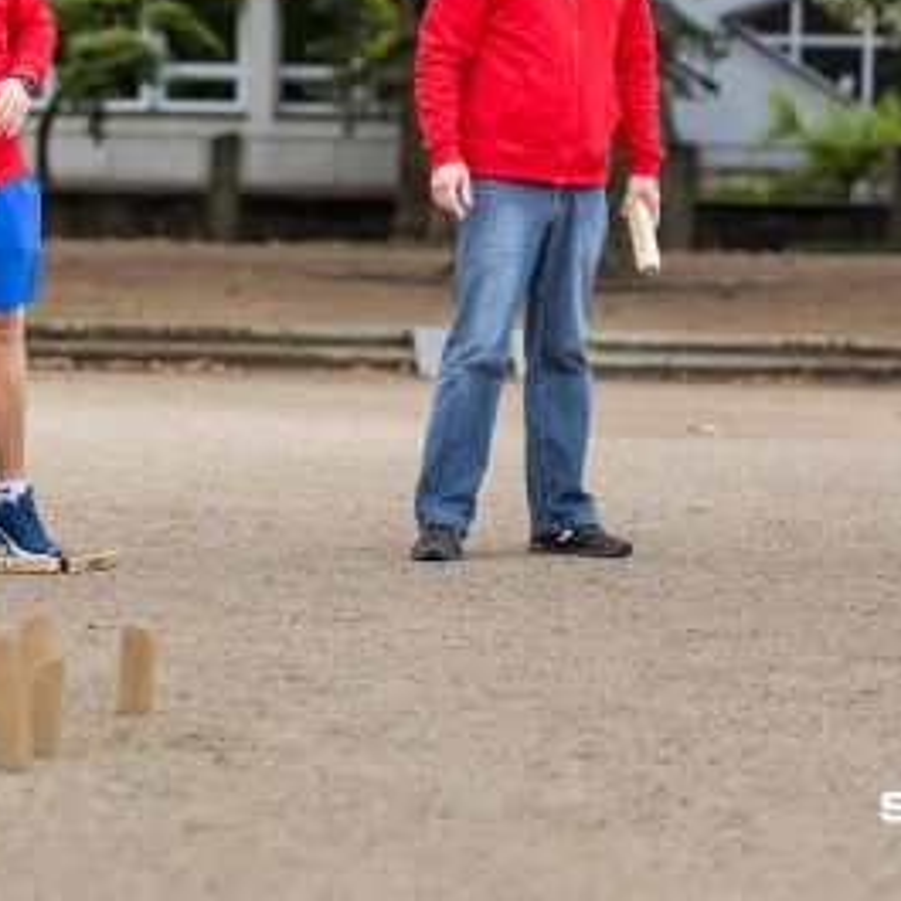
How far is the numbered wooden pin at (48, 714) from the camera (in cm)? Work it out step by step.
Endpoints: (50, 658), (43, 757)
Real size ≈ 17.8 cm
Size in pixels = √((50 − 43)² + (757 − 658)²) = 99 px
Focal length ≈ 5800 px
Depth = focal length × real size ÷ size in pixels = 5800 × 17.8 ÷ 99 = 1042.8 cm
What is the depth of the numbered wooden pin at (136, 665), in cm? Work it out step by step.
Endpoints: (139, 625), (133, 715)
Real size ≈ 17.3 cm
Size in pixels = √((139 − 133)² + (715 − 625)²) = 90 px
Depth = focal length × real size ÷ size in pixels = 5800 × 17.3 ÷ 90 = 1114.9 cm
